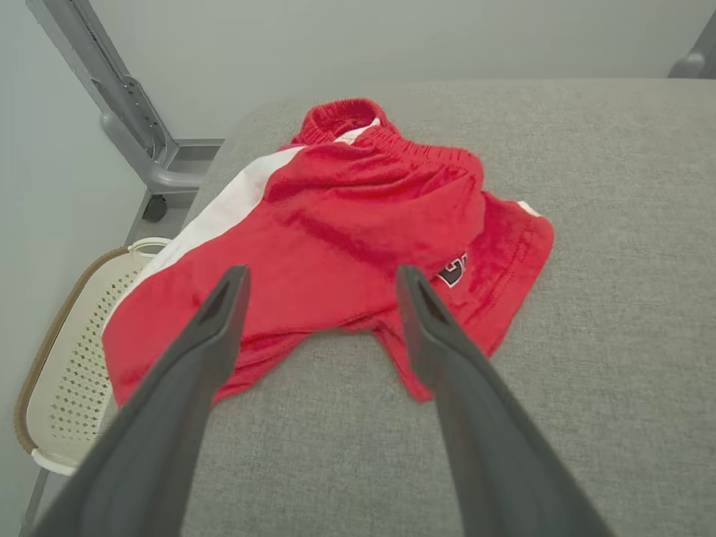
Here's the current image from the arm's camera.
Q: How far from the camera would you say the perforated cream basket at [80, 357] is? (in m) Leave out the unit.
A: 0.490
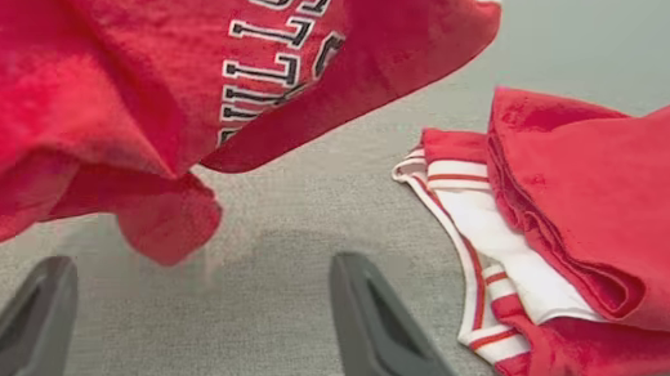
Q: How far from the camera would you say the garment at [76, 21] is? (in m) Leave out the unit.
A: 0.178
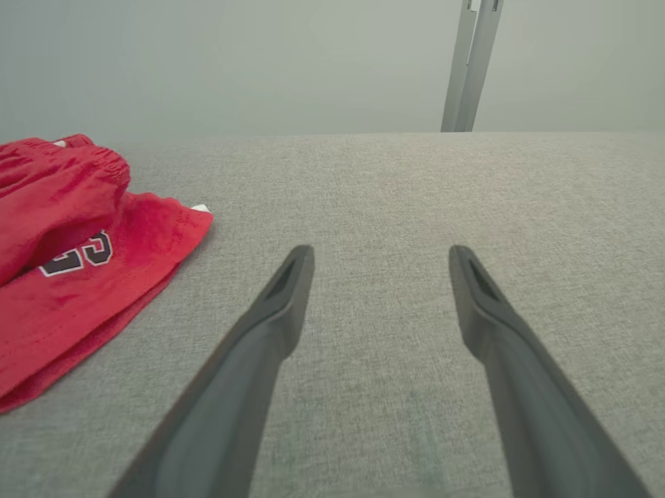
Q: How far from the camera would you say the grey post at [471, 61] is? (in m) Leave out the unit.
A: 0.602
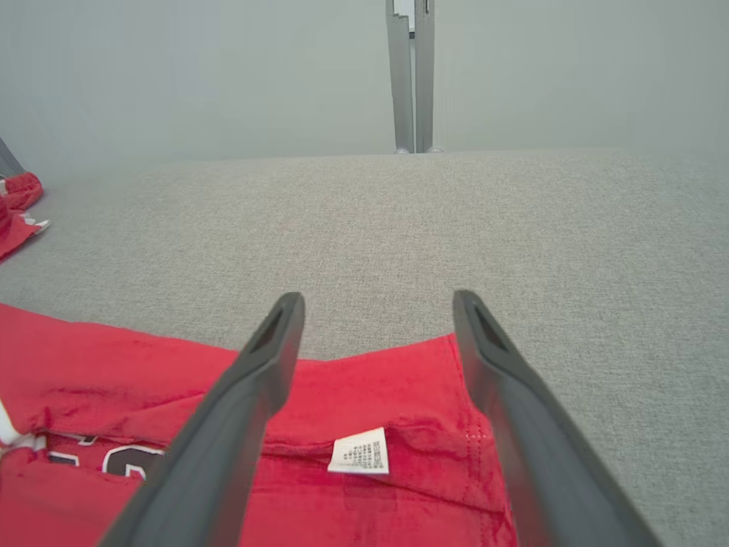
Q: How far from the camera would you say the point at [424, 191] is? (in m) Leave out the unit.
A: 0.383
